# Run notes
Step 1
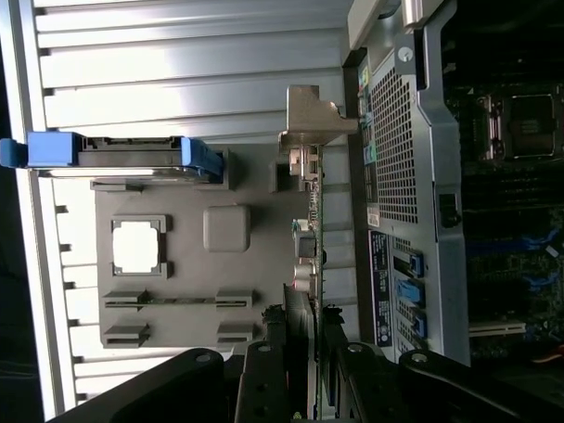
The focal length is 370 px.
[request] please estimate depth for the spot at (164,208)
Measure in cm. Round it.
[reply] 37 centimeters
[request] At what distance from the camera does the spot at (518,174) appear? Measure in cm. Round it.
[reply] 36 centimeters
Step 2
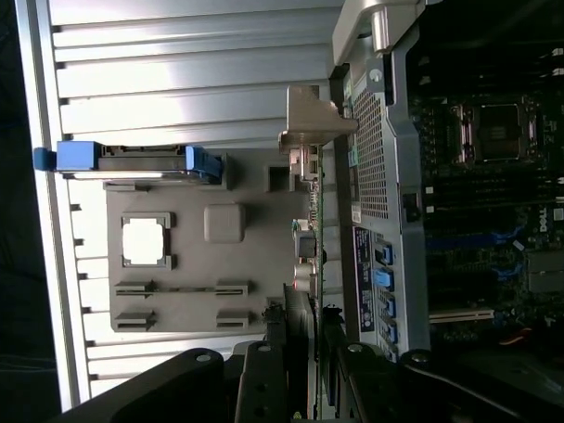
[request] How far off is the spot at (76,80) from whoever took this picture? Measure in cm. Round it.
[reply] 41 centimeters
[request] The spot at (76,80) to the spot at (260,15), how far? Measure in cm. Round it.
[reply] 22 centimeters
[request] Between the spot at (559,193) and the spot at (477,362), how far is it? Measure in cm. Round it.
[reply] 21 centimeters
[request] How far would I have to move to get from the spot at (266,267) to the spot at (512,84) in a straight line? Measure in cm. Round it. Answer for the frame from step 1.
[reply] 30 centimeters
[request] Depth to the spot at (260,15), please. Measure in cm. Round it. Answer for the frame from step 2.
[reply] 41 centimeters
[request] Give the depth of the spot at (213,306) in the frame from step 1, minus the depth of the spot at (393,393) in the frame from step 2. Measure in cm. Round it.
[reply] 26 centimeters
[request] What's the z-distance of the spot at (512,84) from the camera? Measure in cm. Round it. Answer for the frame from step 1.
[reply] 35 centimeters
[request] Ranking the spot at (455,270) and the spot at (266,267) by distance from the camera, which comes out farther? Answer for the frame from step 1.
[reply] the spot at (266,267)
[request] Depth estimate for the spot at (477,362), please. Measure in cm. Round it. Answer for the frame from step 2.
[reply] 37 centimeters
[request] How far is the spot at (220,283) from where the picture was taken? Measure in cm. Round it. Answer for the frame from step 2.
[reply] 40 centimeters
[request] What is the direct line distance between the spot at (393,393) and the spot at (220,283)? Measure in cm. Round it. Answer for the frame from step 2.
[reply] 33 centimeters
